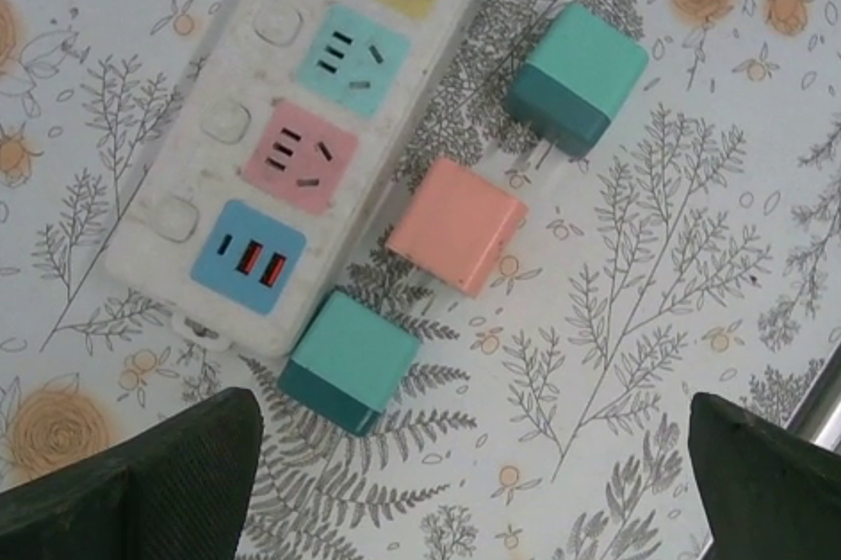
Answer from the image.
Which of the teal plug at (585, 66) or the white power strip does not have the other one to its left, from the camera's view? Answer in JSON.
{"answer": "the white power strip"}
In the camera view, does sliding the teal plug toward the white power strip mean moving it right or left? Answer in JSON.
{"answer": "left"}
